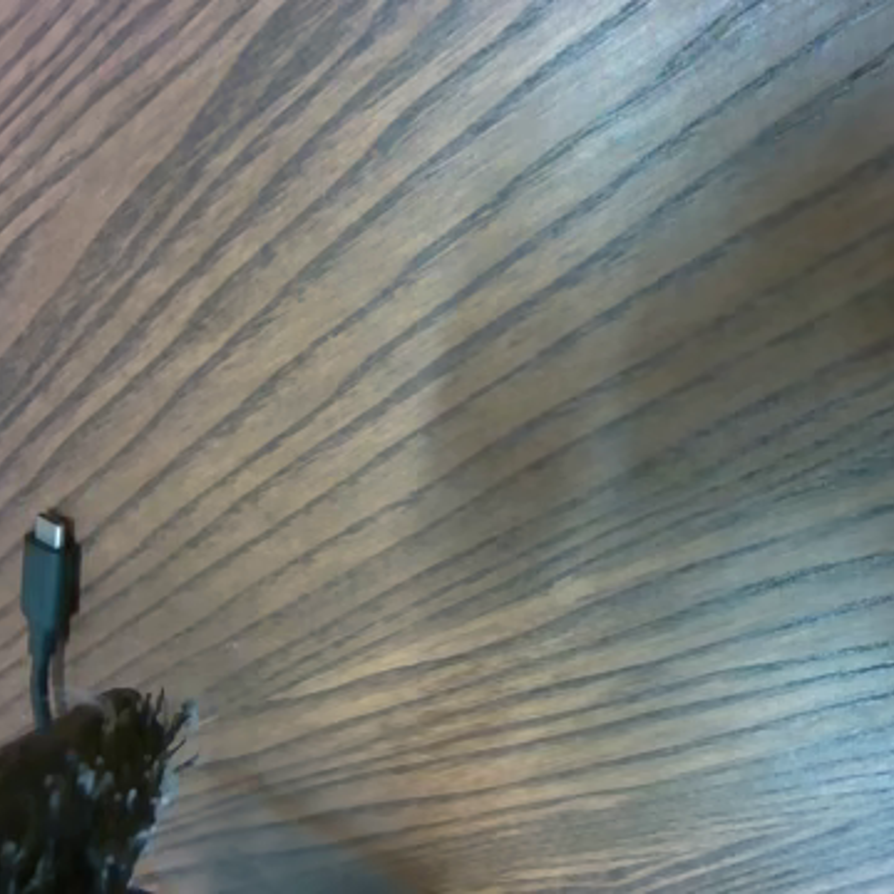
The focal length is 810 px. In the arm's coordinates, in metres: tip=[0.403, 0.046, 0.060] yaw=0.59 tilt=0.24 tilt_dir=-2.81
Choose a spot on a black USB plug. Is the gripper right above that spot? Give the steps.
Black USB plug: pixel (48, 594)
Where the gripper would land: (651, 504)
Error right in the image: about -0.157 m
Error up in the image: about -0.045 m
Image right, in the arm's axes = (cos(yaw), sin(yaw)) = (cos(0.59), sin(0.59)) = (0.831, 0.556)
Image up, in the arm's axes = (-sin(yaw), cos(yaw)) = (-0.556, 0.831)
Move = error right * image right + error up * image up = -0.157 * (0.831, 0.556) + (-0.045) * (-0.556, 0.831) = (-0.105, -0.125) m
New position = tip + move = (0.403, 0.046) + (-0.105, -0.125) = (0.298, -0.079) m
Distance to move = sqrt((-0.105)^2 + (-0.125)^2) = 0.163 m
Lined up (within 0.02 m)? 0.163 >= 0.02, so no
